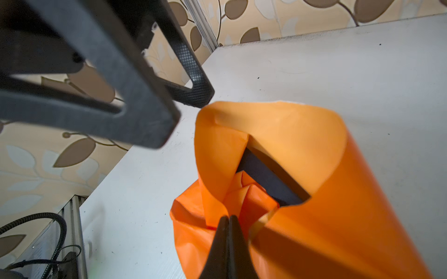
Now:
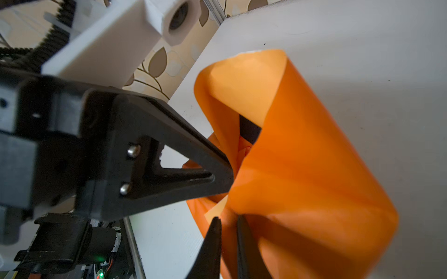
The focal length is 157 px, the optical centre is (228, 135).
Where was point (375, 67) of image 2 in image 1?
[374, 118]
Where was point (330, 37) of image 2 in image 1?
[325, 81]
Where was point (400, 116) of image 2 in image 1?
[409, 175]
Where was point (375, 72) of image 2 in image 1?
[375, 124]
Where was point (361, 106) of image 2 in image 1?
[366, 159]
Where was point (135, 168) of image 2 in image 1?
moved
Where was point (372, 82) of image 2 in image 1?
[374, 134]
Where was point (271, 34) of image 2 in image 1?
[265, 69]
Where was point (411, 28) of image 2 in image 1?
[403, 85]
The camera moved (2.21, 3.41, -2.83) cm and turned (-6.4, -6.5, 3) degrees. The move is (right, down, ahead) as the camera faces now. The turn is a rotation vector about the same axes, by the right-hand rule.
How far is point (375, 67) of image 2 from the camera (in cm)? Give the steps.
In image 1: (374, 118)
Lens distortion: small
Corrected for the turn = (374, 118) rotated by (6.4, 6.5, -3) degrees = (414, 87)
Shift in x = 414 - 375 = 39 px
Pixels from centre = 414 - 228 = 186 px
Depth = (focal length * move right - pixels from centre * move ahead) / shift = (157 * 2.21 - 186 * (-2.83)) / 39 = (346.97 - (-526.38)) / 39 = 873.35 / 39 = 22.4 cm
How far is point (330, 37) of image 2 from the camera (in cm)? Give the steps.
In image 1: (325, 81)
Lens distortion: small, but non-square pixels can throw off triangulation
Depth ≈ 29.4 cm
